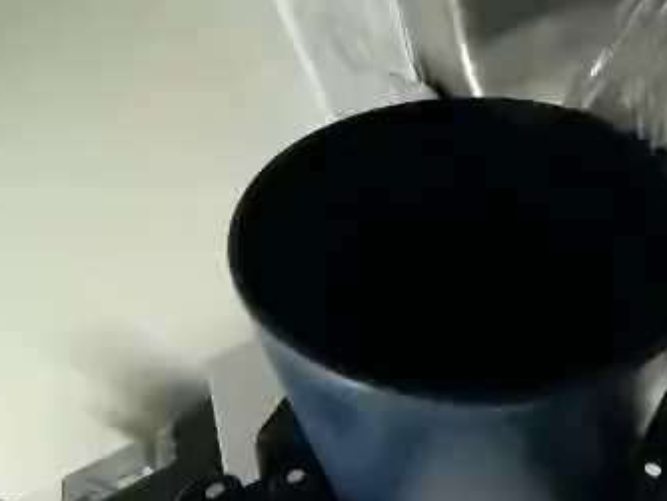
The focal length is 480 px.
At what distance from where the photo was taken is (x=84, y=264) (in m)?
0.557

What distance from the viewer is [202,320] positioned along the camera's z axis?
64.2 centimetres

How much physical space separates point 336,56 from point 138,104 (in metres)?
0.170

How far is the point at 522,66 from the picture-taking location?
0.327 m

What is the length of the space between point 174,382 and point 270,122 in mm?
383

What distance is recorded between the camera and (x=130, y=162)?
1.639 ft

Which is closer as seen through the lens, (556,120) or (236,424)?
(556,120)

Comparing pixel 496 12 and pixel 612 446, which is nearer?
pixel 612 446

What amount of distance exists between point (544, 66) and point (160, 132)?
33.9cm

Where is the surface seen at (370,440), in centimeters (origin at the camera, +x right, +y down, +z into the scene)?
(0.6, 2.9, 7.3)

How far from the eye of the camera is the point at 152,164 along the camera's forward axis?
505mm

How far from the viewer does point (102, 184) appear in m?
0.508

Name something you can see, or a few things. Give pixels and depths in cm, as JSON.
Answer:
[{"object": "cup", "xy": [472, 484], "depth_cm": 6.9}]

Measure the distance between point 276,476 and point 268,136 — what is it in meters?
0.421

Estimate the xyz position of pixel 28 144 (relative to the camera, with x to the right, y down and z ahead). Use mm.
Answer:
(-236, -84, 471)

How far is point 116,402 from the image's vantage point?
0.693m

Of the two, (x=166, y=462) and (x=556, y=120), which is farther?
(x=166, y=462)

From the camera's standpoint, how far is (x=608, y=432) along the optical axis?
0.212 feet
